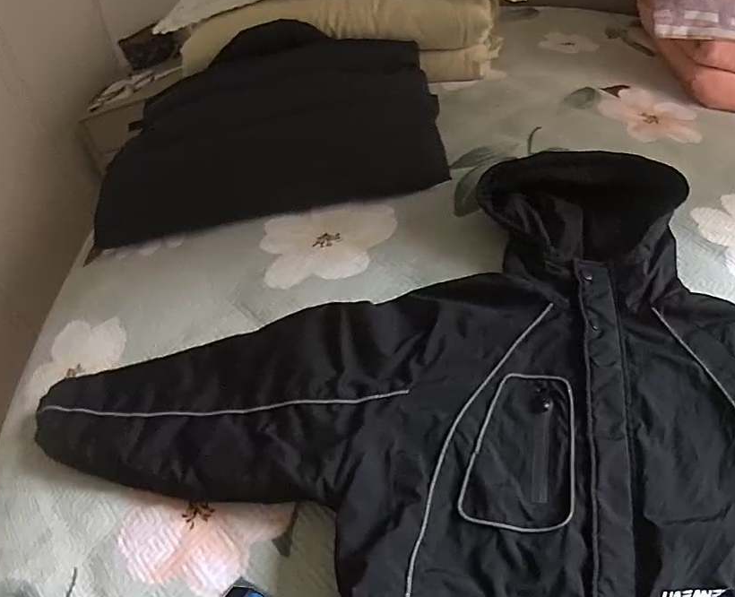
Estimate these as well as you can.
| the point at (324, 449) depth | 50.0 cm |
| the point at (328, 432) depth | 51.6 cm |
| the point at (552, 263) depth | 60.7 cm |
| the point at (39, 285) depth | 152.0 cm |
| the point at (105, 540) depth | 51.8 cm |
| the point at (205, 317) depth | 70.0 cm |
